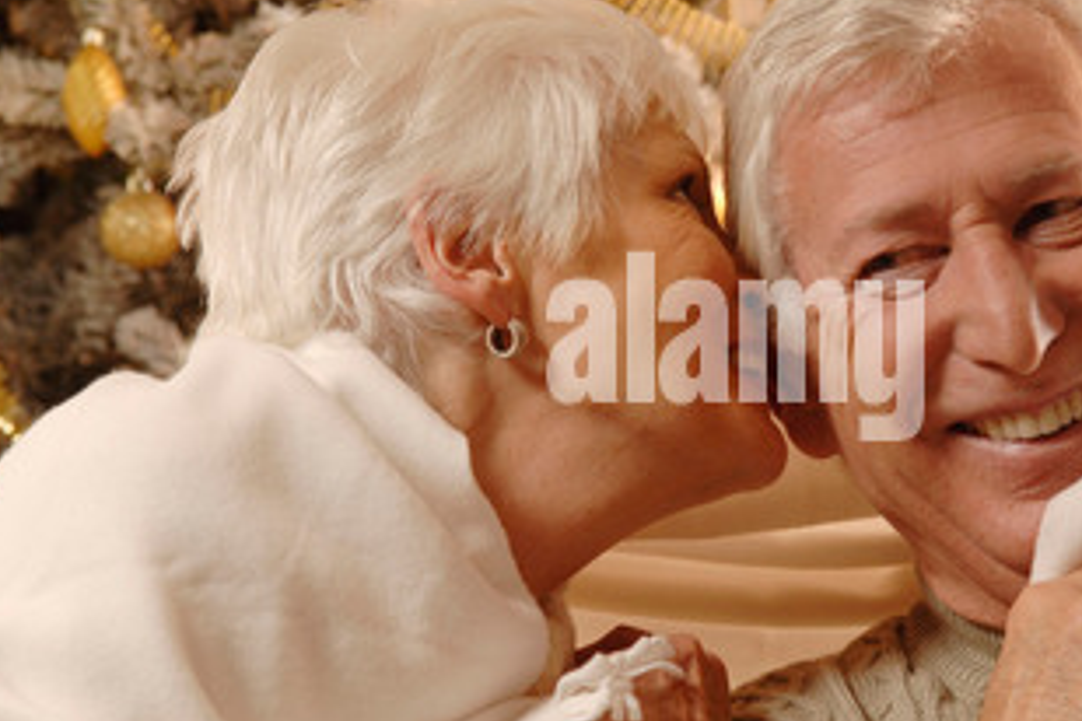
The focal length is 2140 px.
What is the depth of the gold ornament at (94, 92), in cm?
255.9
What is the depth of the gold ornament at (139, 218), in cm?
258.6
